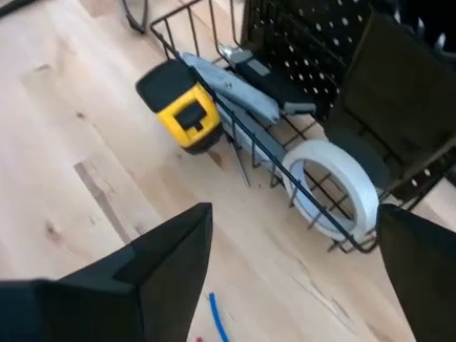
Operator: Nudging the yellow tape measure at (183, 111) sideways with fingers on its right side in the camera's view: toward the gripper or away from the gripper?
Robot: Away from the gripper.
Operator: If the aim is to nudge the yellow tape measure at (183, 111) so it ends up further from the white tape roll at (330, 191), should the gripper contact the yellow tape measure at (183, 111) on its right or left side from the camera's perspective?
Robot: Right.
Operator: In a 180-degree rotated copy of this photo, is the gripper to the left of the white tape roll at (330, 191)?
Robot: No.
